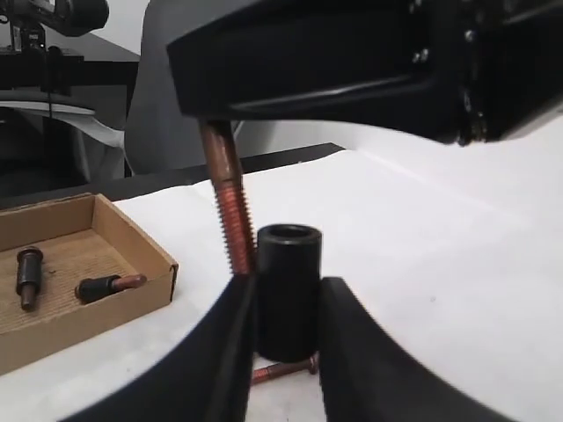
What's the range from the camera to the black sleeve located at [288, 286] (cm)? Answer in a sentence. The camera is separated from the black sleeve located at [288, 286] by 11.2 cm.
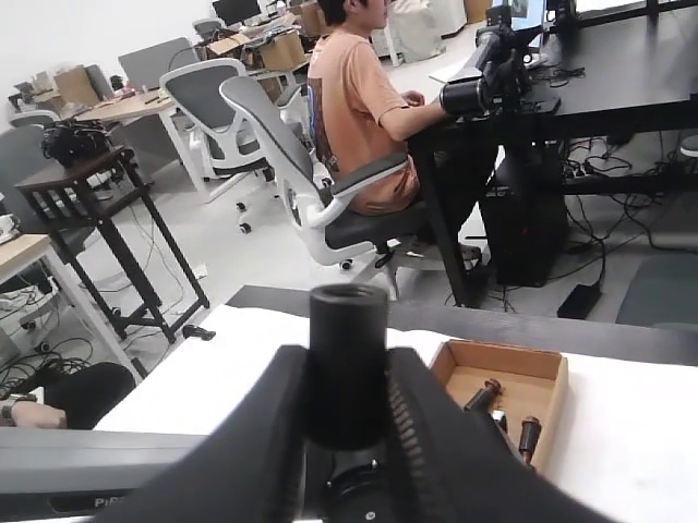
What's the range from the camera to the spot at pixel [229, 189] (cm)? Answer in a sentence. The camera is separated from the spot at pixel [229, 189] by 390.7 cm.
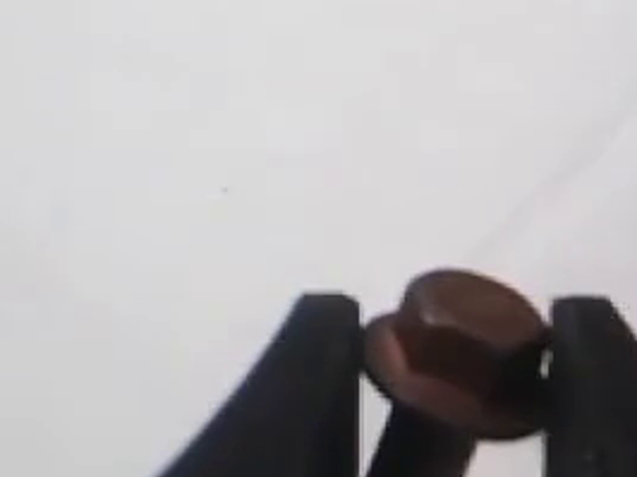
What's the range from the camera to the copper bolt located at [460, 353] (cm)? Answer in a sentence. The camera is separated from the copper bolt located at [460, 353] by 11.2 cm.
